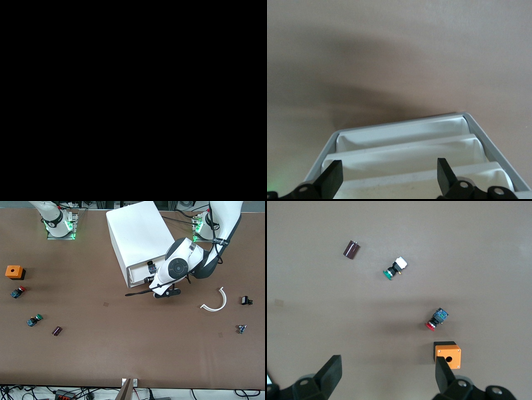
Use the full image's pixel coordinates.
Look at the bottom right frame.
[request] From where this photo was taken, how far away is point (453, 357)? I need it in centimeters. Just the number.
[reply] 52.7
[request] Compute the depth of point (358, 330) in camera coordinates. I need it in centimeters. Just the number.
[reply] 57.2
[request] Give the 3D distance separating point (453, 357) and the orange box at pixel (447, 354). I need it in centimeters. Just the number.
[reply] 2.5
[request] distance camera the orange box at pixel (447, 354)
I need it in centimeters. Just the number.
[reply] 52.6
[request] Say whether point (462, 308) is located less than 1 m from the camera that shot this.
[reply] Yep
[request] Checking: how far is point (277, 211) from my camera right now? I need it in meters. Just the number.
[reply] 0.502
